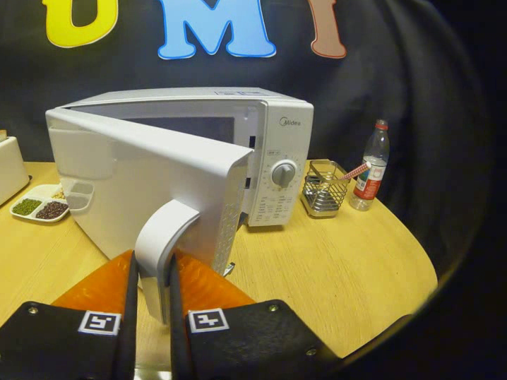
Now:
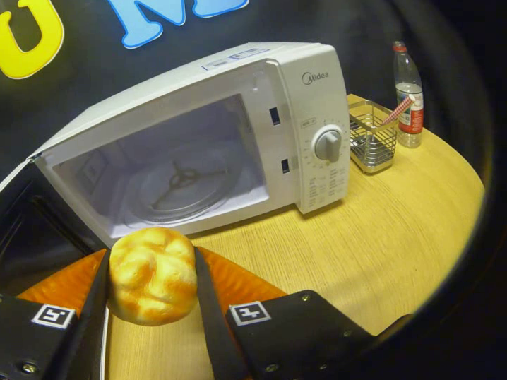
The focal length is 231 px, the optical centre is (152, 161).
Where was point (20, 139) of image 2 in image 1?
[30, 95]
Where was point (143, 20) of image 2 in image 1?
[183, 39]
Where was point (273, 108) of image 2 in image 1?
[253, 136]
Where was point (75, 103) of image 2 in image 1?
[94, 86]
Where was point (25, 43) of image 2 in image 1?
[78, 19]
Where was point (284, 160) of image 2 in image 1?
[248, 178]
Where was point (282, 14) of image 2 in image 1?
[299, 72]
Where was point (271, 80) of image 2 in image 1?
[259, 116]
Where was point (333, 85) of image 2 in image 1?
[301, 133]
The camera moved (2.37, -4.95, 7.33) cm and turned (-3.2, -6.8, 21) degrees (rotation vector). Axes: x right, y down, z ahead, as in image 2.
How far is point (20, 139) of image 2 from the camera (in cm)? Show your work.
Same point in image 1: (30, 95)
Lens distortion: too large to triangulate
Depth by eye ≈ 68.8 cm
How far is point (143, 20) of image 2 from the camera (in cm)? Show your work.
Same point in image 1: (183, 39)
Lens distortion: too large to triangulate
Depth by eye ≈ 46.4 cm
